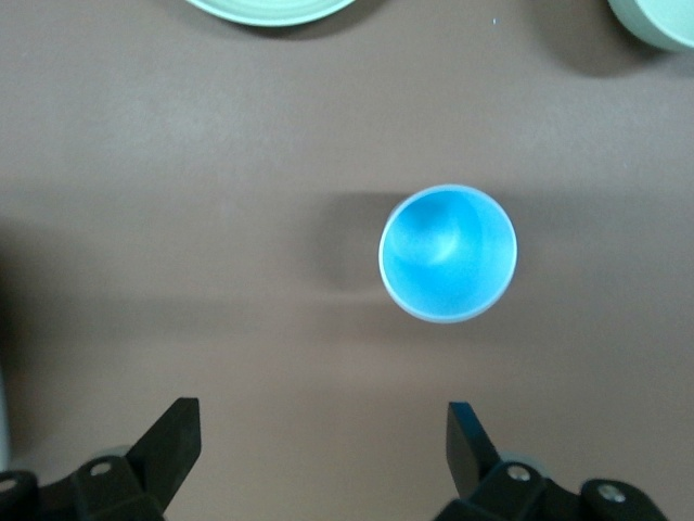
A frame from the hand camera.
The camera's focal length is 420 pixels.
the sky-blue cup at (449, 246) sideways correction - Right 0.085m
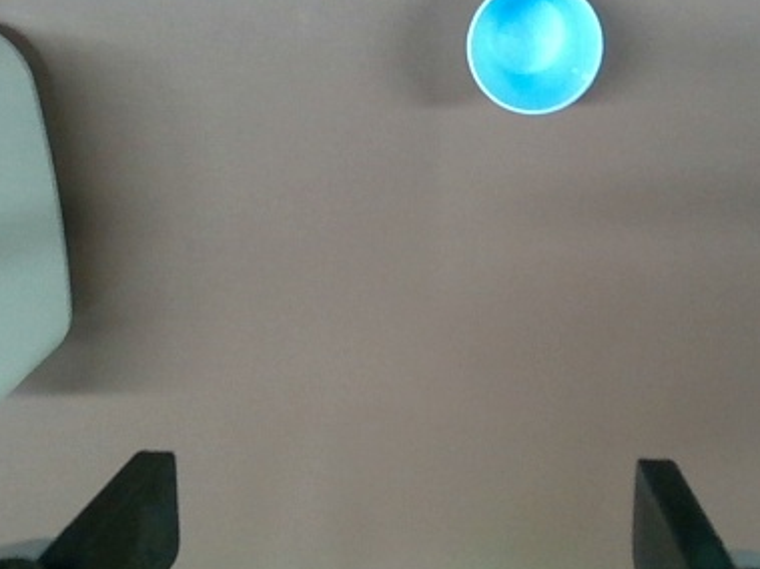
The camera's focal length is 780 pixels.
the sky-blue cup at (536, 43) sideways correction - Right 0.063m
